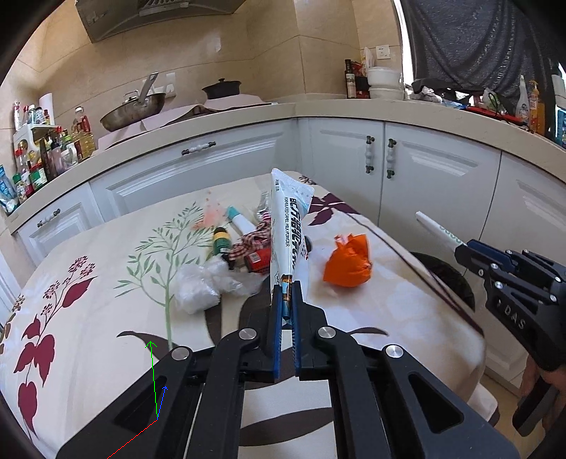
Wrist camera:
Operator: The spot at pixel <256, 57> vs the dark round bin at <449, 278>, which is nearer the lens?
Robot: The dark round bin at <449, 278>.
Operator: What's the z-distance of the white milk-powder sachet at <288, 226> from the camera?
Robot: 13.9 centimetres.
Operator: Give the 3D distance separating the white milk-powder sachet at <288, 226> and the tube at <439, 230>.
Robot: 15.0 centimetres.
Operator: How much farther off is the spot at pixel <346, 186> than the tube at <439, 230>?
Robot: 57.1 centimetres.
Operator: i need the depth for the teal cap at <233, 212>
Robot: 32.5 centimetres.
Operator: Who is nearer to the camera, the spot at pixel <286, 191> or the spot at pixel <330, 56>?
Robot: The spot at pixel <286, 191>.
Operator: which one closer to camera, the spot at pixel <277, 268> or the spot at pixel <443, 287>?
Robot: The spot at pixel <277, 268>.
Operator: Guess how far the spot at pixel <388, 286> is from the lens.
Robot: 18.3 centimetres.
